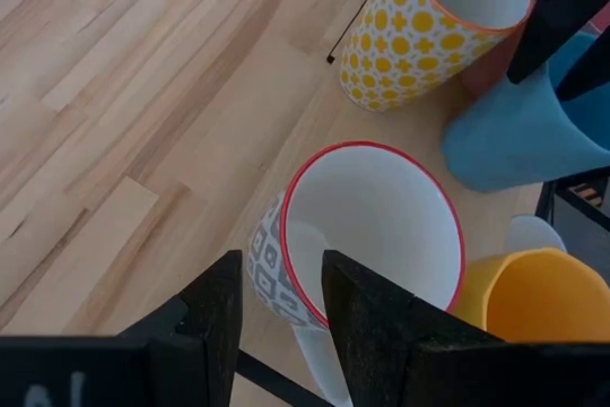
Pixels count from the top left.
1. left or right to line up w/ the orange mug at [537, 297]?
right
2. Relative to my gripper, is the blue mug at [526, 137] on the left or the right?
right
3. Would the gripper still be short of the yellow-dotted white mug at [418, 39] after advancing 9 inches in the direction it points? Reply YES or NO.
NO
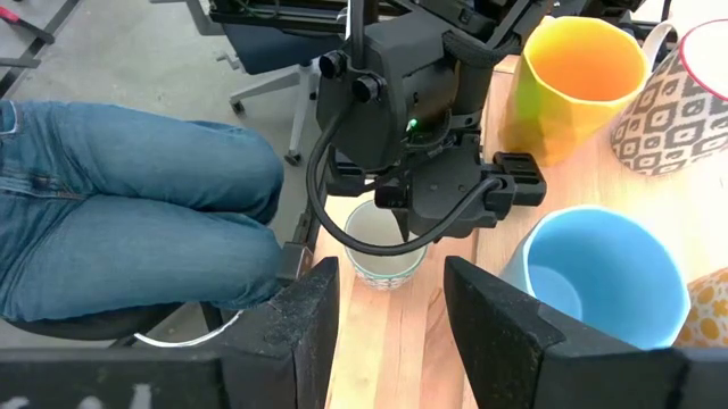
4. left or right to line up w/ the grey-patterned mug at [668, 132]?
right
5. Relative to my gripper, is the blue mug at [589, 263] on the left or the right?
right
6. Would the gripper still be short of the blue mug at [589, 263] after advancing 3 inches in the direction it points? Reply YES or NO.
YES
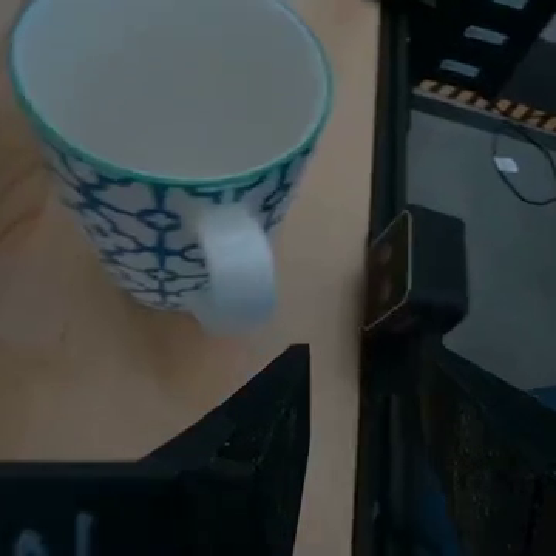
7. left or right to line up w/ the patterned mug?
left
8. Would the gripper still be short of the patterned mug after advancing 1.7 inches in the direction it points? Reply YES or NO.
YES
